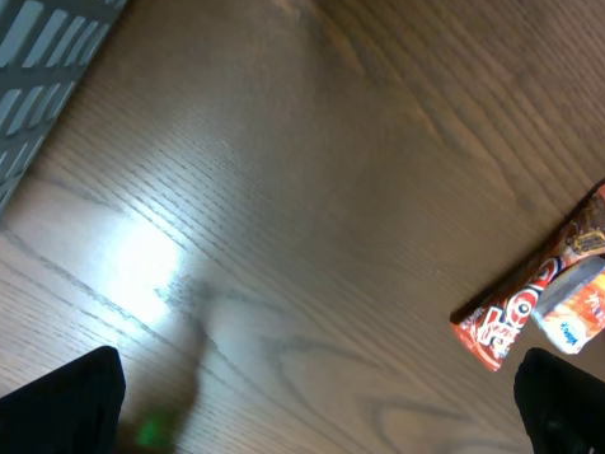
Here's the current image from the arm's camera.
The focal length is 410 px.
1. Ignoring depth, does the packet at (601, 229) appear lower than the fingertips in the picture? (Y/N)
N
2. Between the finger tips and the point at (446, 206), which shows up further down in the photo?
the finger tips
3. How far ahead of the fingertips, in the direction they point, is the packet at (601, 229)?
21.7 centimetres
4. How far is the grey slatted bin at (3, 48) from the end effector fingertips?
16.1 centimetres
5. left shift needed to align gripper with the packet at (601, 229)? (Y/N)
N
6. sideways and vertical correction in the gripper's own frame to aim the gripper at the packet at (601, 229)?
right: 22.3 centimetres and down: 7.2 centimetres
